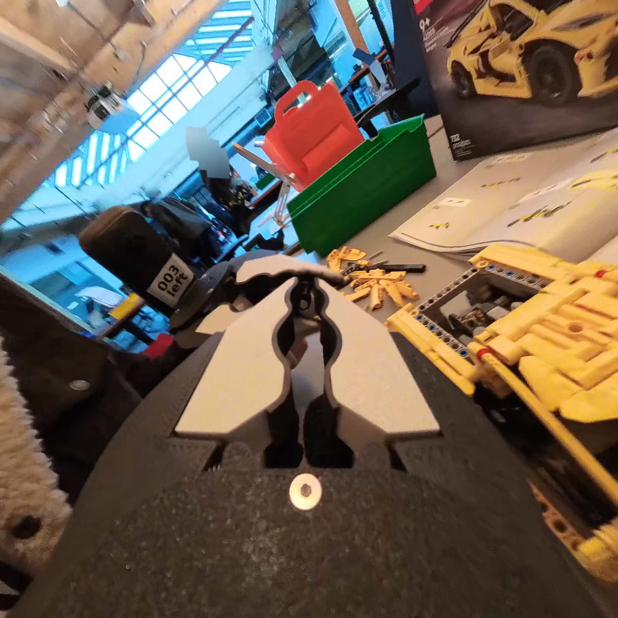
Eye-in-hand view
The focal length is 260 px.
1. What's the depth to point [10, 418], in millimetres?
It's roughly 199 millimetres from the lens.
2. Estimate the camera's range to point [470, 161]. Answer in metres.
Estimated at 0.453 metres.
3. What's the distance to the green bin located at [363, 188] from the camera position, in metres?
Somewhere near 0.478 metres.
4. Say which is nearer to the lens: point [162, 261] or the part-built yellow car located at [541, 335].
The part-built yellow car located at [541, 335] is nearer.
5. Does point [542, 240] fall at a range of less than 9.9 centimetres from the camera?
no
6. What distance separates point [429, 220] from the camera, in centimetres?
38.3 centimetres, roughly.
